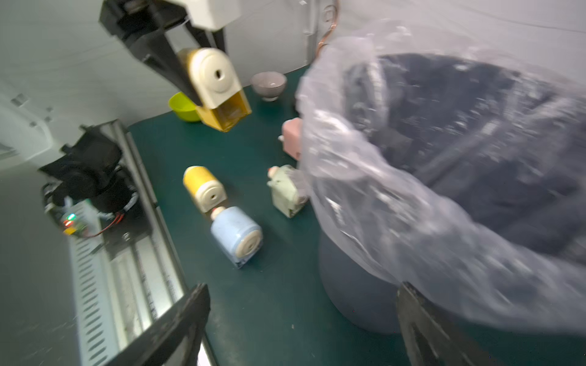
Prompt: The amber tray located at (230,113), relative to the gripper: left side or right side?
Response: Left.

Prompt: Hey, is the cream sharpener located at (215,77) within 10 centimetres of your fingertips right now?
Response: No.

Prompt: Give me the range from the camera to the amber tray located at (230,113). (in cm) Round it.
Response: 26 centimetres.

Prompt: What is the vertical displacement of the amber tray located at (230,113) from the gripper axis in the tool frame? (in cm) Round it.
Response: 4 centimetres up.

